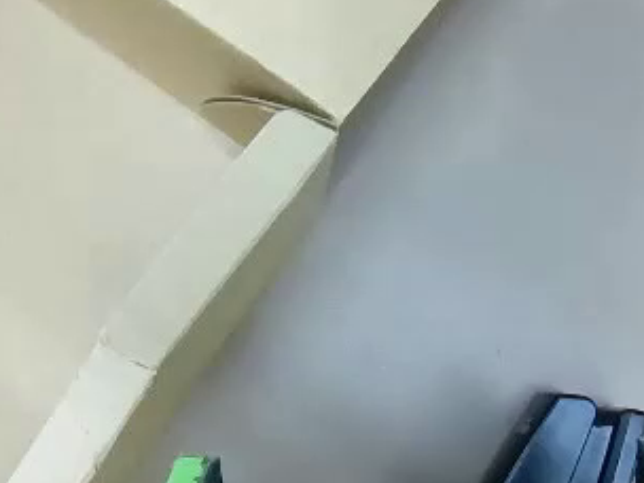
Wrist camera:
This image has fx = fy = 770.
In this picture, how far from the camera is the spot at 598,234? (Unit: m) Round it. 0.26
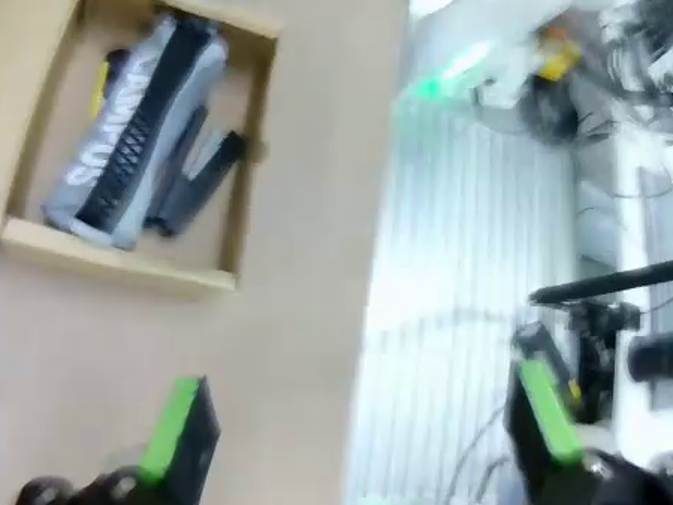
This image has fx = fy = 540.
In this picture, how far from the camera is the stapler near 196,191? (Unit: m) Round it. 0.46
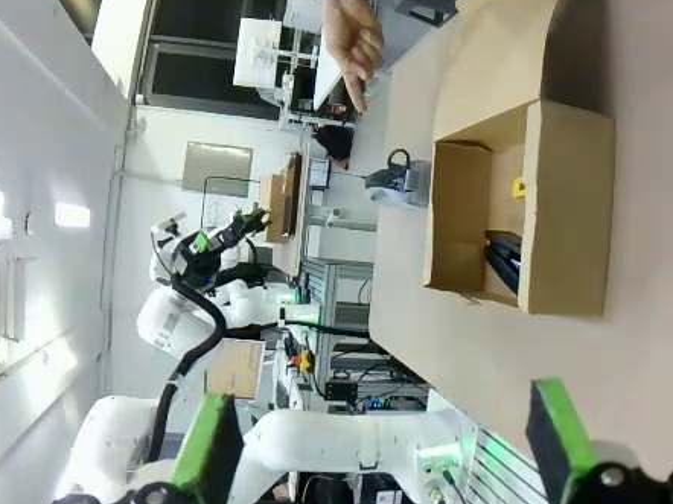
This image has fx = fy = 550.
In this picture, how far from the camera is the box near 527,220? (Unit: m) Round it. 0.44
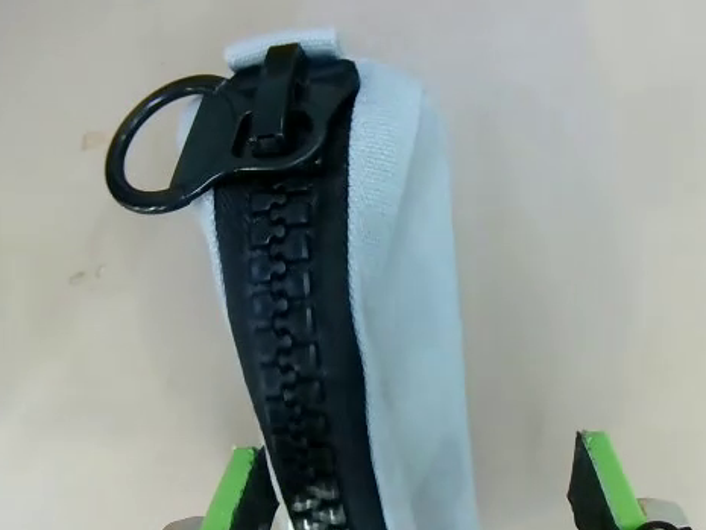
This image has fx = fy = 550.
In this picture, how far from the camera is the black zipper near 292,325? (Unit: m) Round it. 0.12
